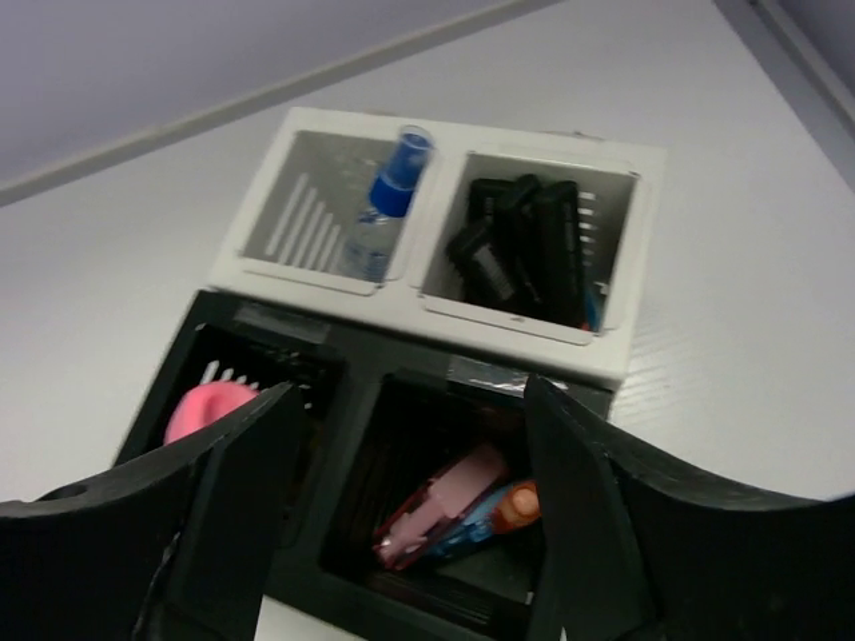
1. Forward gap along the approach axis between gripper tips and the white box at column 303, row 200, in cm?
That'd be 15.1 centimeters.
2. sideways offset the blue-capped bottle at column 372, row 239 vs gripper
Give it in cm.
That's 2.4 centimeters to the left.
3. Ignoring left-right and up-down, how far ahead of the fingers along the gripper's axis is the blue-capped bottle at column 372, row 239, in cm?
12.4 centimeters along the approach axis.
4. Should the TCP slide left or right to align with the white box at column 303, row 200?
left
